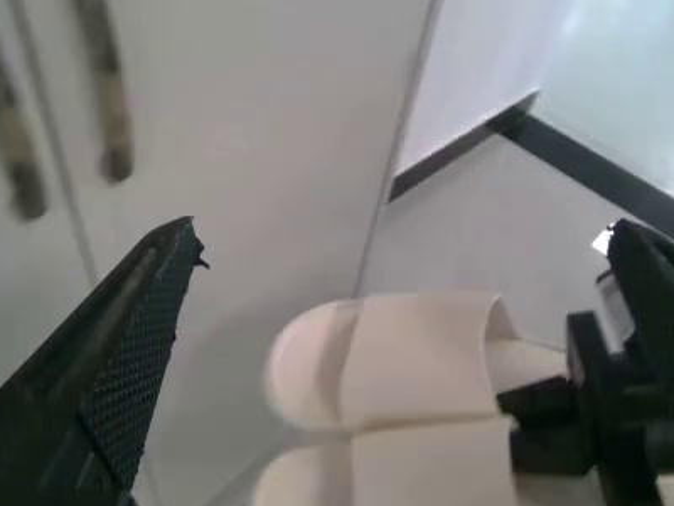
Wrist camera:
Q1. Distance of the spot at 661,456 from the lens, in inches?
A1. 9.5 inches

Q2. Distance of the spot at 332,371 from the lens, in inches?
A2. 12.4 inches

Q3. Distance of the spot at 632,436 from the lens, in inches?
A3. 9.6 inches

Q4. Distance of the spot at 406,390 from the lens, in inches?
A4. 11.3 inches

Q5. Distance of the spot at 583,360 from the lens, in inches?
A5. 10.5 inches

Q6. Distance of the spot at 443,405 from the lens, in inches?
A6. 10.9 inches

